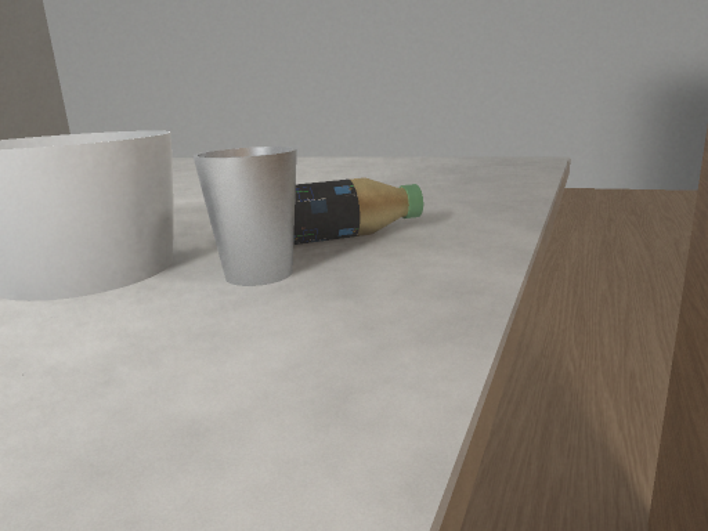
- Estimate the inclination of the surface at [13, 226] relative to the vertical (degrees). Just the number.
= 8
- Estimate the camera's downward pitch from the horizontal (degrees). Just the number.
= 18
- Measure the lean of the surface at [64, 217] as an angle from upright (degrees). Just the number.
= 8
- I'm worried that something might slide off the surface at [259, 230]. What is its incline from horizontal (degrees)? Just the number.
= 83
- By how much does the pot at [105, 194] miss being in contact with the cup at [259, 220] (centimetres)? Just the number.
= 3
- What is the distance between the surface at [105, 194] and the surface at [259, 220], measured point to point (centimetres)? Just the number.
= 10
